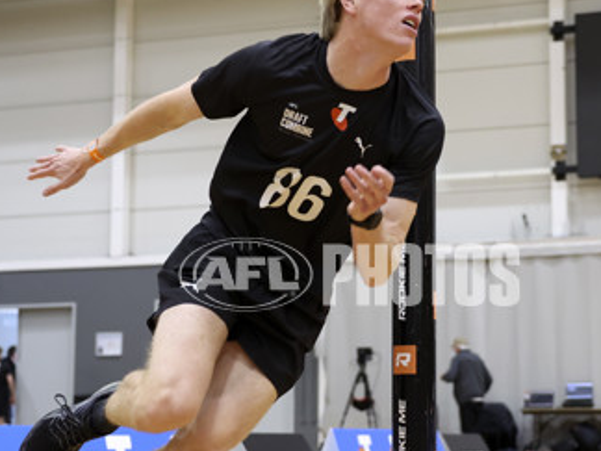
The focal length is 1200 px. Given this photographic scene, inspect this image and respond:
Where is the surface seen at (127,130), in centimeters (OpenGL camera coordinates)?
(-49, 27, -345)

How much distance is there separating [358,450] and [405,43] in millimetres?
7357

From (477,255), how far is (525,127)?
6.65ft

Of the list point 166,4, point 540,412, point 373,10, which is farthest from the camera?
point 166,4

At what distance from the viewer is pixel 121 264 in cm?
1888

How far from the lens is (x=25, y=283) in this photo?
64.0 ft

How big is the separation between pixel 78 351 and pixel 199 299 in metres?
16.3

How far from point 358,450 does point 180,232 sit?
29.6ft

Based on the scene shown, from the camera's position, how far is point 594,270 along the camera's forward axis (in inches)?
657

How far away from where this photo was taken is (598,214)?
1692 cm

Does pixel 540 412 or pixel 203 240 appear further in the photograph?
pixel 540 412

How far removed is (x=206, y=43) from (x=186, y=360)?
54.7 feet

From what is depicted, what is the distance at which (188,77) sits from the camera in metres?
19.3

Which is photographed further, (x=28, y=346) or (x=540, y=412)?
(x=28, y=346)

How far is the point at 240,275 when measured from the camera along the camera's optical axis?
128 inches

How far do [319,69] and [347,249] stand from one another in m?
0.52

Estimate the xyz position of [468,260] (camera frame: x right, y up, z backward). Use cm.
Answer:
(245, -51, -1736)

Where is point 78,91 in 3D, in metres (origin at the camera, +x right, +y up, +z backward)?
(-3.62, 2.18, -19.84)

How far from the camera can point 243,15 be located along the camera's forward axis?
19241mm

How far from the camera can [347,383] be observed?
58.1 feet

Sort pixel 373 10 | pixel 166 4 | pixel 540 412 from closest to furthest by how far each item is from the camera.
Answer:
pixel 373 10 → pixel 540 412 → pixel 166 4

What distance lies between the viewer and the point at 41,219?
782 inches

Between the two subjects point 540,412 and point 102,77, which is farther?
point 102,77
